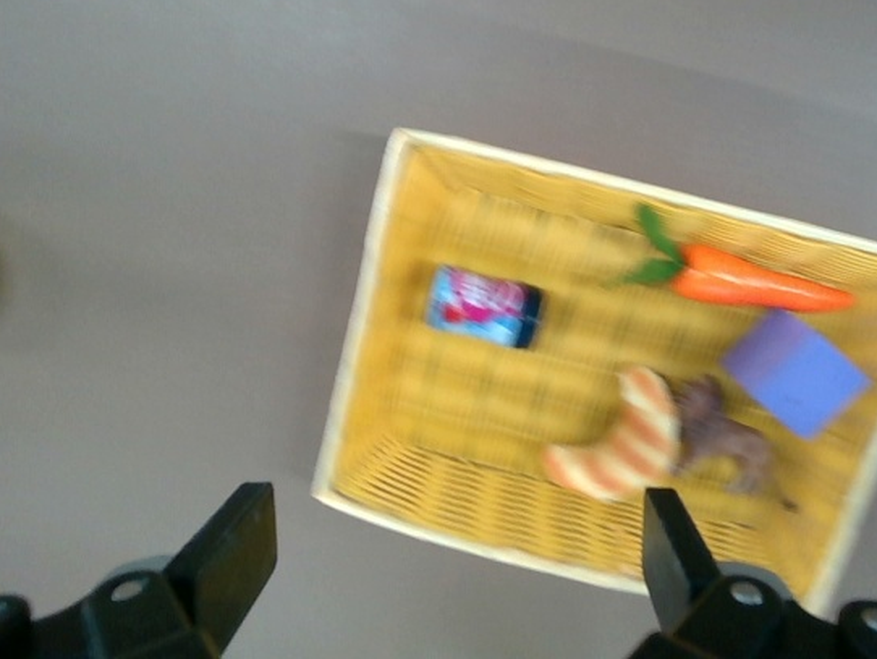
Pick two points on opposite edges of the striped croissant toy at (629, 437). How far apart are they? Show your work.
Actual size ≈ 10.1 cm
Edge pixels: (579, 489), (670, 395)
Size in the image = √((670 - 579)² + (489 - 395)²) = 131 px
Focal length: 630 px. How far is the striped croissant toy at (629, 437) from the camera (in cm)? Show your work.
Distance from the camera = focal length × actual size / size in the image = 630 × 10.1 / 131 = 48.6 cm
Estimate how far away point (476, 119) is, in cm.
45.8
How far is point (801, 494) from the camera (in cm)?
49.2
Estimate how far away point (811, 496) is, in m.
0.483
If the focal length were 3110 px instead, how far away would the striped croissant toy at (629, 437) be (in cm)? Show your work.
Distance from the camera = focal length × actual size / size in the image = 3110 × 10.1 / 131 = 239.8 cm
